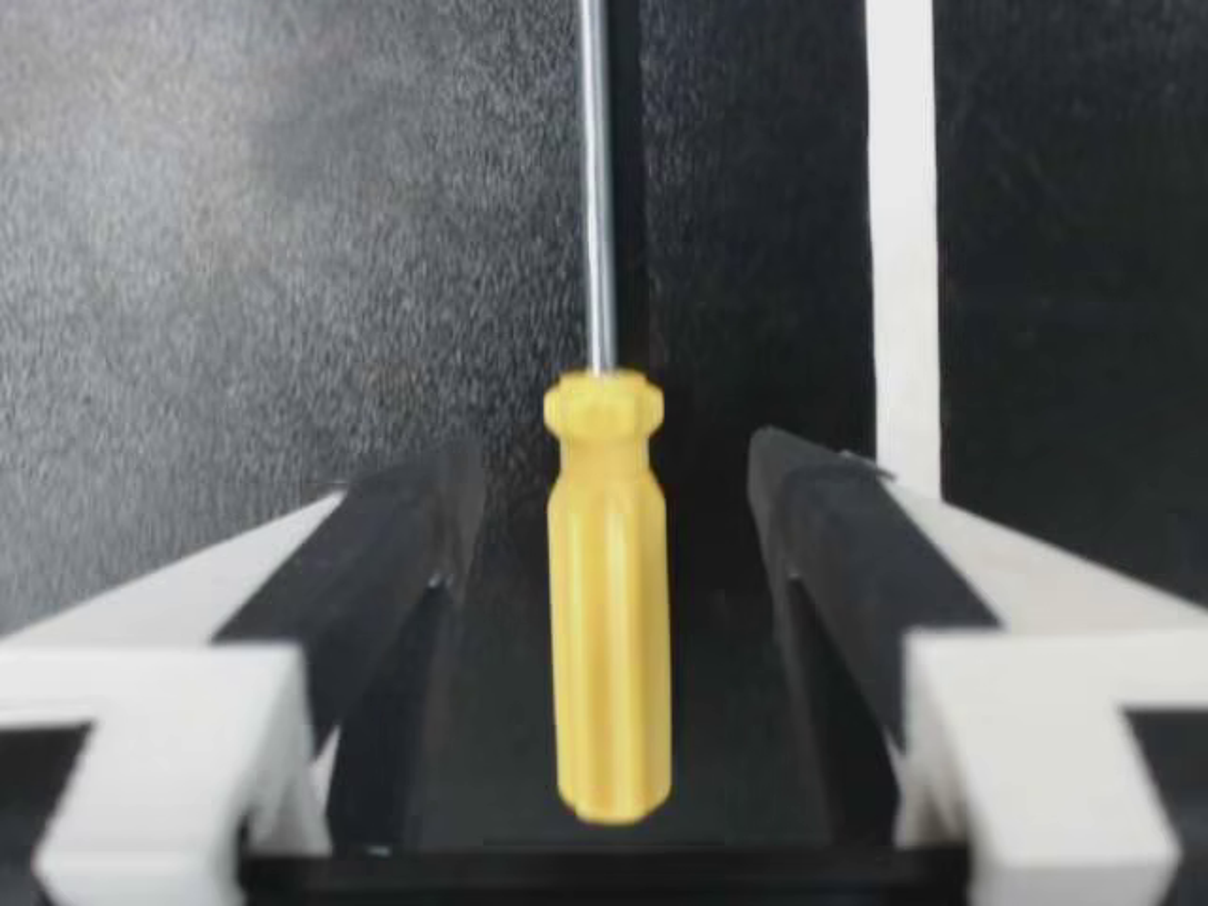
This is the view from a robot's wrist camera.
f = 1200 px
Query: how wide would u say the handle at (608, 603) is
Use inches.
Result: Best guess: 0.7in.
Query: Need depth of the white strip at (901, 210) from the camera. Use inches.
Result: 6.8in from the camera.
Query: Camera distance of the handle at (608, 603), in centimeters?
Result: The handle at (608, 603) sits about 16.9cm away.
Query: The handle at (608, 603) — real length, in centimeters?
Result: 6.4cm, roughly.
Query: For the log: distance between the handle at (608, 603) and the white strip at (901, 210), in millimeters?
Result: Approximately 70mm.
